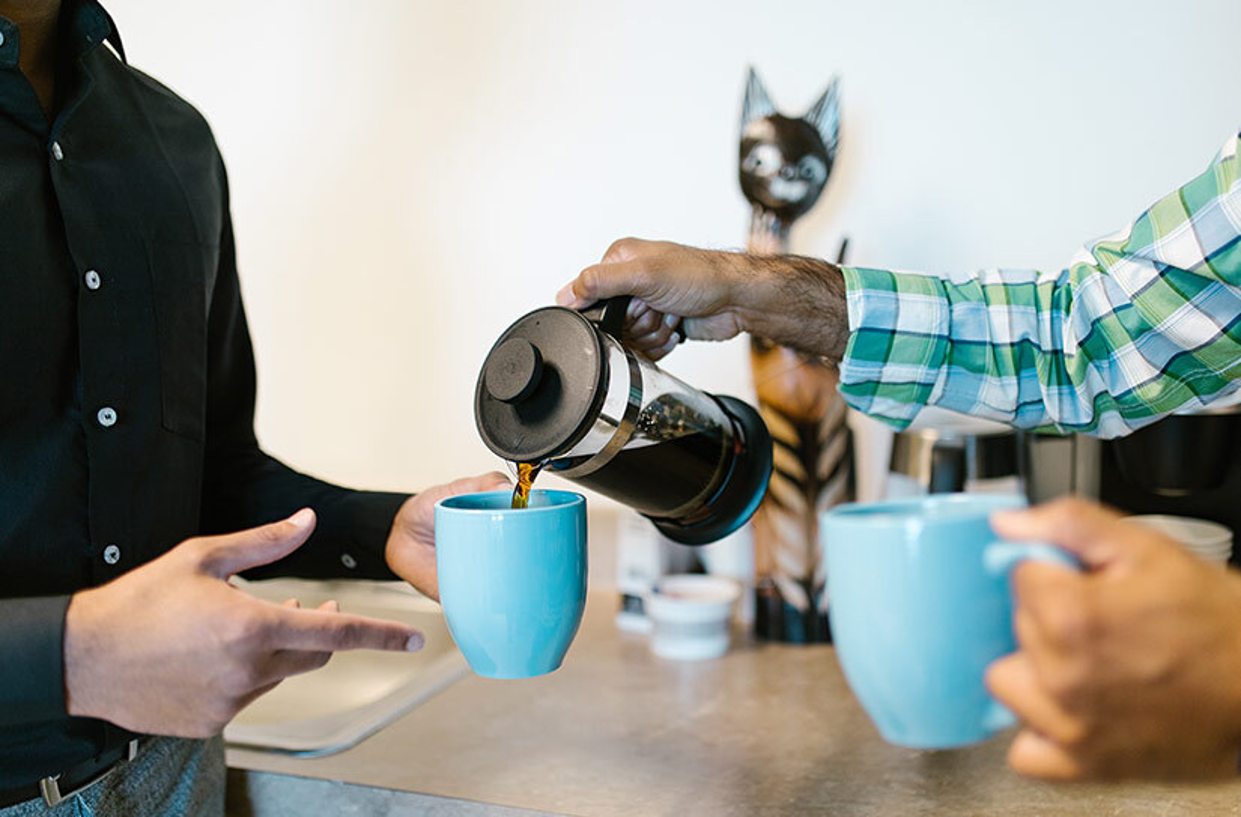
<question>For the french press lid, is its width over 6.5 cm?
[A] No [B] Yes</question>
<answer>[B] Yes</answer>
<question>In this image, is the french press narrower than 4 cm?
[A] Yes [B] No</question>
<answer>[B] No</answer>
<question>Tell me how far it is between the french press located at (622, 425) and the french press lid located at (540, 385).
[A] 6.0 cm [B] 11.3 cm [C] 3.2 cm</question>
<answer>[A] 6.0 cm</answer>
